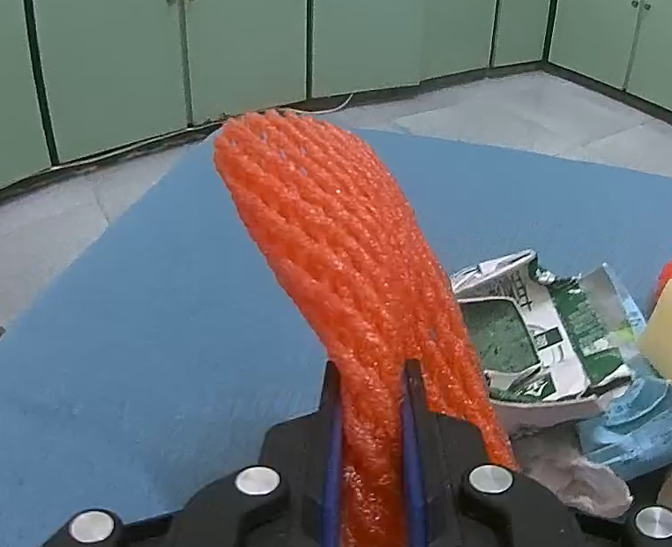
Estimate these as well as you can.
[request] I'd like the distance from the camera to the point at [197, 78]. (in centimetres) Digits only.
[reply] 151.6
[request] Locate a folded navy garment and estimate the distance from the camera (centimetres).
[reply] no folded navy garment visible
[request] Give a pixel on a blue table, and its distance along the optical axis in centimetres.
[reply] [89, 342], 27.2cm
